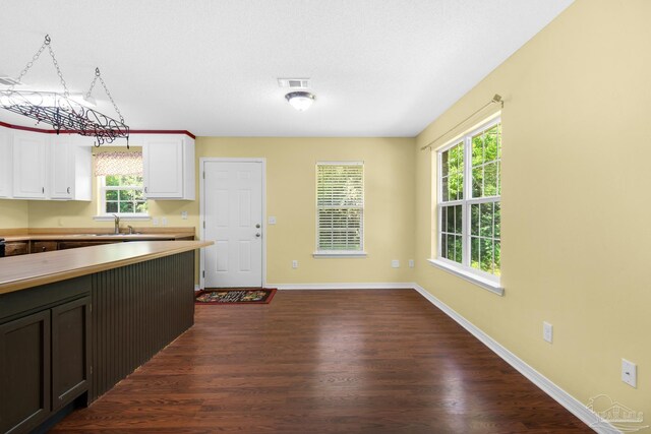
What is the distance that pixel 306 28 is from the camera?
6.43ft

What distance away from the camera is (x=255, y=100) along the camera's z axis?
3.10 m

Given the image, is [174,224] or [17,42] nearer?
[17,42]

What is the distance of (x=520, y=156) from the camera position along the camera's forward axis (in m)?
2.16

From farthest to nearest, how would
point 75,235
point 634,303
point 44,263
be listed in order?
point 75,235 > point 44,263 > point 634,303

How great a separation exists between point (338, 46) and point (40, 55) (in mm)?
2331

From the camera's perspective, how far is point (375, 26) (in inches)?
76.2

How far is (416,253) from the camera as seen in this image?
4.52m

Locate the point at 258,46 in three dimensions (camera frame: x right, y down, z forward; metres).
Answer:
(-0.50, -1.28, 2.15)

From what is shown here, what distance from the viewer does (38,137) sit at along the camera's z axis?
4062 mm

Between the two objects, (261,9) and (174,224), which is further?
(174,224)

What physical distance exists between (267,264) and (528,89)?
3.81 metres

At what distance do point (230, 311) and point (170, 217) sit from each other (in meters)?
1.97

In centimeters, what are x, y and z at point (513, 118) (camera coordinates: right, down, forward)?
(146, -77, 224)

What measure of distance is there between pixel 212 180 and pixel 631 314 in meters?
4.64

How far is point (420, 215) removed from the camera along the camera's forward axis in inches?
171

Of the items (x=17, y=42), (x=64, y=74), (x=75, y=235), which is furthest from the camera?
(x=75, y=235)

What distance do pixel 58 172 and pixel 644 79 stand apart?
6029 millimetres

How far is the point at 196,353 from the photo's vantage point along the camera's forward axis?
2.43 meters

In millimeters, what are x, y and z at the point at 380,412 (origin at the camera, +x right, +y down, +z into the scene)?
(326, 1149, 1688)

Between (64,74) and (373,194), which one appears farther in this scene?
(373,194)

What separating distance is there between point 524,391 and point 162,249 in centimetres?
283

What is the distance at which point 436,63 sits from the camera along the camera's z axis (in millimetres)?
2377
